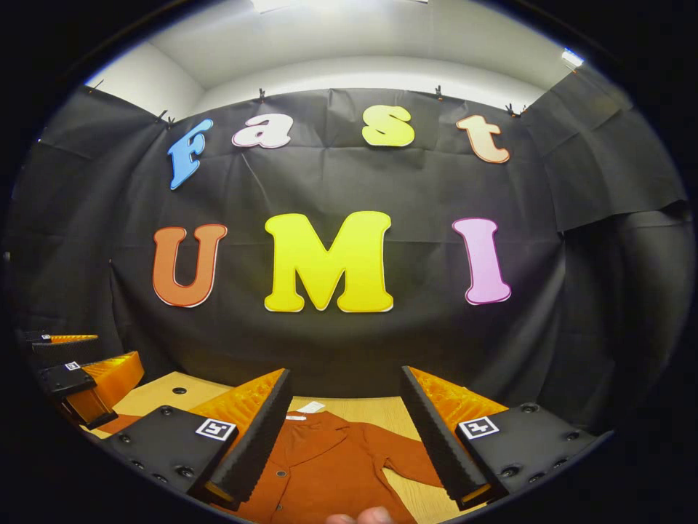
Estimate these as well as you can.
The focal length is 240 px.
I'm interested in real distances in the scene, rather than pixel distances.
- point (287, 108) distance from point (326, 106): 15.4 cm
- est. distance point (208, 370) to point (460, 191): 111.0 cm
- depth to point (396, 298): 62.1 cm
